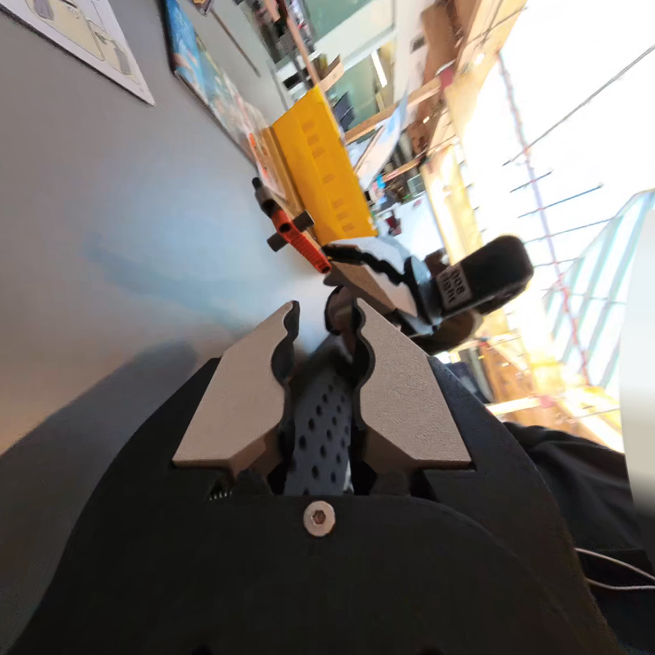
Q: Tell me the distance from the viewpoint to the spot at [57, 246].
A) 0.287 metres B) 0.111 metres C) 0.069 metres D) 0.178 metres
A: B)
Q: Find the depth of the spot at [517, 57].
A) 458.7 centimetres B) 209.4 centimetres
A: A)
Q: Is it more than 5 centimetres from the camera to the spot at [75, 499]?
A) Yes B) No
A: A)
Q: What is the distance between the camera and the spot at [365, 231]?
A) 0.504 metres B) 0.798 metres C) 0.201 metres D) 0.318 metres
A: A)
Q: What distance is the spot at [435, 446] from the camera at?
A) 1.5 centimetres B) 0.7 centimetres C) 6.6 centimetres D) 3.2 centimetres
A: C)
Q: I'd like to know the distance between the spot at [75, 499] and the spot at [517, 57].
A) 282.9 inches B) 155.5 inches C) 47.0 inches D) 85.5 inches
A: A)
